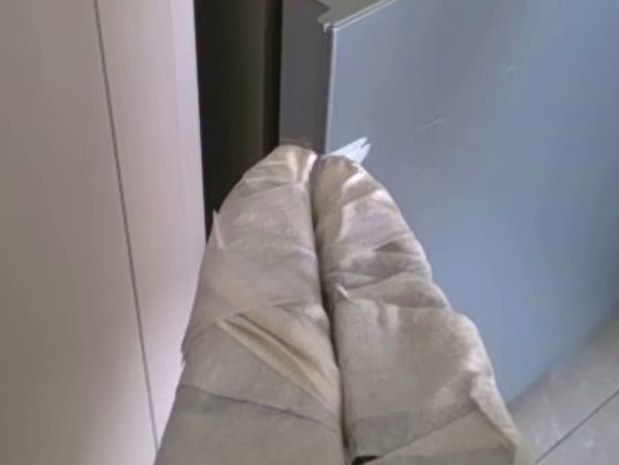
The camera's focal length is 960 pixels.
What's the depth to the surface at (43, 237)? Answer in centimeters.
About 60.8 centimeters
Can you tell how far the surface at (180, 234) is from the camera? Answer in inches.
About 28.0 inches
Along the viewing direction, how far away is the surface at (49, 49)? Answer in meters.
About 0.521 meters
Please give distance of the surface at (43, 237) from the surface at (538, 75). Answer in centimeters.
About 39.8 centimeters
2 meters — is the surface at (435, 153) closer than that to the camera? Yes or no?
Yes
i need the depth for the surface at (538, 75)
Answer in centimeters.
About 76.1 centimeters
